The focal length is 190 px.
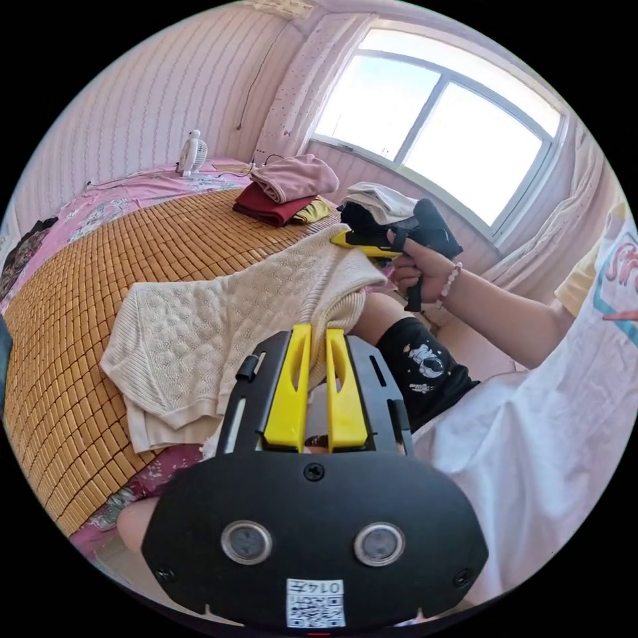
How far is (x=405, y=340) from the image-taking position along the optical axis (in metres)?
0.34

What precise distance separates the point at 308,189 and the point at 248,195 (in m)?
0.25

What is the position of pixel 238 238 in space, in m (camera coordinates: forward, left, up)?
(0.543, 0.269, 0.291)

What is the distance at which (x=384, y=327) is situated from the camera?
37.9cm

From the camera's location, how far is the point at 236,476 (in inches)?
1.68

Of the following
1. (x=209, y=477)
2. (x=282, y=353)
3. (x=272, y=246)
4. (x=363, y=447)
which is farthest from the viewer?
(x=272, y=246)

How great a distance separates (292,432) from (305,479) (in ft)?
0.07

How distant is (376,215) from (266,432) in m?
0.72

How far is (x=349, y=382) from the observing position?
8.3 centimetres

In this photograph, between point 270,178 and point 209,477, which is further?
point 270,178

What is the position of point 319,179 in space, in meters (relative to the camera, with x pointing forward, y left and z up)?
(0.671, 0.003, 0.645)

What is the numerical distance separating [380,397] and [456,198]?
209.8 cm

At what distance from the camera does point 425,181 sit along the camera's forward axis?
1.25 meters

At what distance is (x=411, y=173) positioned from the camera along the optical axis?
1267 mm

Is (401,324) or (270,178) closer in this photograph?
(401,324)

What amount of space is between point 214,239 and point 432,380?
0.68 metres

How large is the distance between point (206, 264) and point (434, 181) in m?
2.00

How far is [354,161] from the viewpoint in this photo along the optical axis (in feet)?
4.39

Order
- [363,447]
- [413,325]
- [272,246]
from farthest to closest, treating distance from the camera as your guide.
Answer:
1. [272,246]
2. [413,325]
3. [363,447]

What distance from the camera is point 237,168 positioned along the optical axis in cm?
107.8

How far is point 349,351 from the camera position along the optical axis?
0.328ft

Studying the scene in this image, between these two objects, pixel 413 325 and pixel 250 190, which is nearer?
pixel 413 325

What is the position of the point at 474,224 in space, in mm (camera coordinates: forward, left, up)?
(1209, -1412, 938)
